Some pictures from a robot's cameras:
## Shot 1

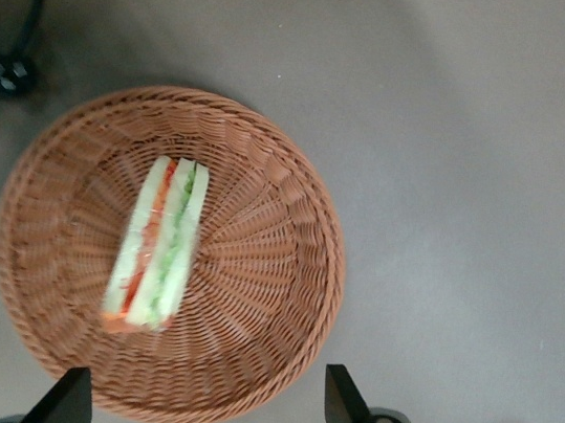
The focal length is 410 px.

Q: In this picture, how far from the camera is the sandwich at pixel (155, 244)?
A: about 29.3 cm
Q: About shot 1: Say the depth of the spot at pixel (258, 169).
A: about 36.3 cm
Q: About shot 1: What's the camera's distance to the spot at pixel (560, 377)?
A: about 42.1 cm
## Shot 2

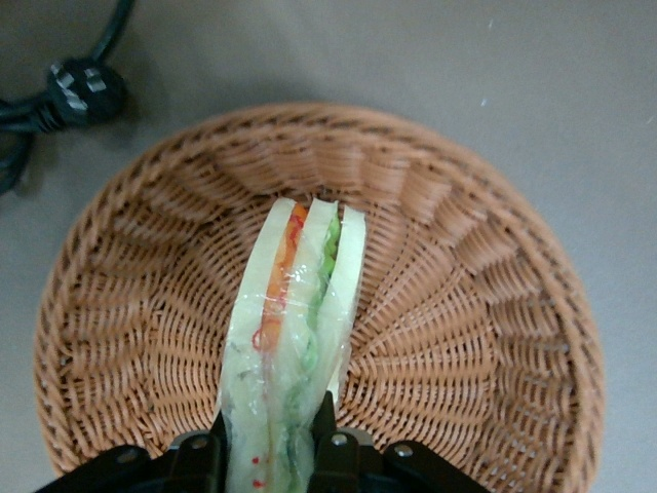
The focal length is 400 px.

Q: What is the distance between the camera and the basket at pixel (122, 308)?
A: about 23.4 cm
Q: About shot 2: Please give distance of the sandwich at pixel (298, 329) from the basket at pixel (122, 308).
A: about 13.9 cm
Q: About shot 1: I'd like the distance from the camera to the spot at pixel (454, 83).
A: about 36.7 cm
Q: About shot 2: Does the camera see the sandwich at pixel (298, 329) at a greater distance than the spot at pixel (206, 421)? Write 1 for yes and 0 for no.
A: 0
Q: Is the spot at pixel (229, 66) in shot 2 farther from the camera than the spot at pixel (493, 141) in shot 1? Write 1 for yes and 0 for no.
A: 0
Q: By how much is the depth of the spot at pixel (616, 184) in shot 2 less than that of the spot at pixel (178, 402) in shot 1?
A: 14.0 cm
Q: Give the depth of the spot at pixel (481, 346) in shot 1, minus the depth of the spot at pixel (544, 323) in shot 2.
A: 21.8 cm
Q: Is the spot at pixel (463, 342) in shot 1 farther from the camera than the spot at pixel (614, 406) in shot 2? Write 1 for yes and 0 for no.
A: 1
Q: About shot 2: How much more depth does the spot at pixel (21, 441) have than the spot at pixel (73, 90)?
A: about 6.4 cm
